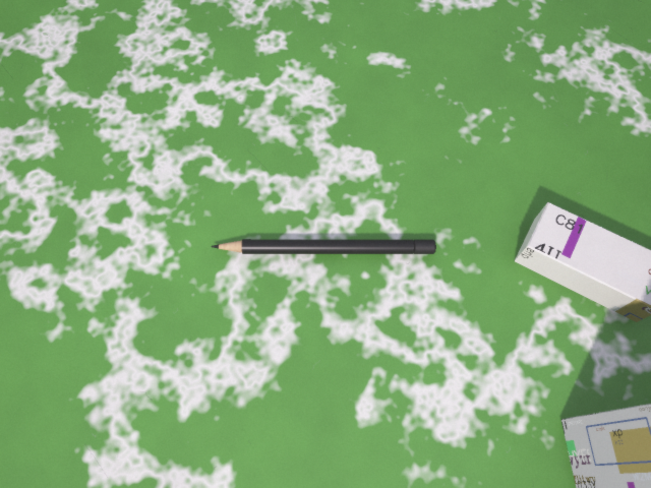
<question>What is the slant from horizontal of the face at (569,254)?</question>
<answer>0 deg.</answer>
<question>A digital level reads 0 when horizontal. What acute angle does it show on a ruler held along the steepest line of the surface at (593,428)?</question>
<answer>72 deg.</answer>
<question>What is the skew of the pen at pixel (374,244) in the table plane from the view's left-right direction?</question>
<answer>0 deg.</answer>
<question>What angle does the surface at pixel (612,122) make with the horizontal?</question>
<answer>0 deg.</answer>
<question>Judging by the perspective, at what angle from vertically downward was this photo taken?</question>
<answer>23 deg.</answer>
